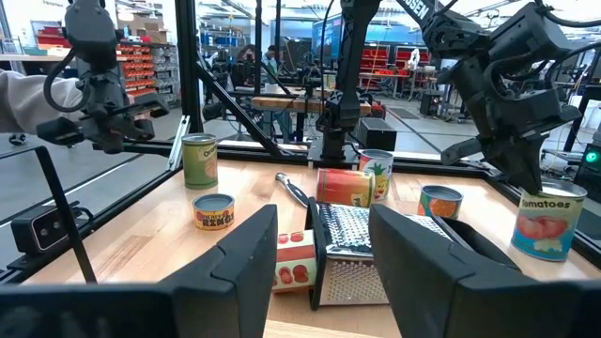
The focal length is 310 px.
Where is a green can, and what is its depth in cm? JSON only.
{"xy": [199, 149], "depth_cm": 57.6}
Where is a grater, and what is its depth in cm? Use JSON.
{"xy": [347, 281], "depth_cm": 30.9}
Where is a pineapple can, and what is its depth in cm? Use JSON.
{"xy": [377, 160], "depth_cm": 57.4}
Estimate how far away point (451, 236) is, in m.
0.365
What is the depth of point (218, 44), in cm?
443.8
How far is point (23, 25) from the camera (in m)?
3.228
